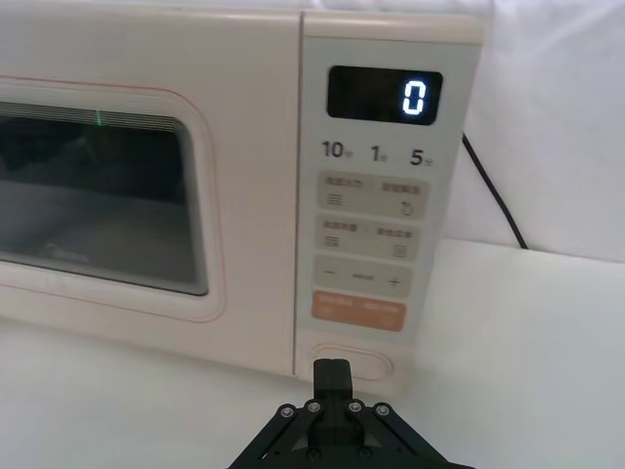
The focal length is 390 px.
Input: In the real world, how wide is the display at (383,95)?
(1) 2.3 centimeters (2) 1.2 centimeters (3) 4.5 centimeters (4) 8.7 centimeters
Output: 1
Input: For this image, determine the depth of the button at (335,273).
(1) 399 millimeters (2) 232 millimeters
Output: 2
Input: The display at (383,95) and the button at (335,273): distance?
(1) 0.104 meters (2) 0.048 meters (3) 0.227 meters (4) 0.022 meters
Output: 1
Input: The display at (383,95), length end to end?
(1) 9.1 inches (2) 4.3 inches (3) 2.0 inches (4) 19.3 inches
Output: 3
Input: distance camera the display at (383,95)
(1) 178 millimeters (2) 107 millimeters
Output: 1
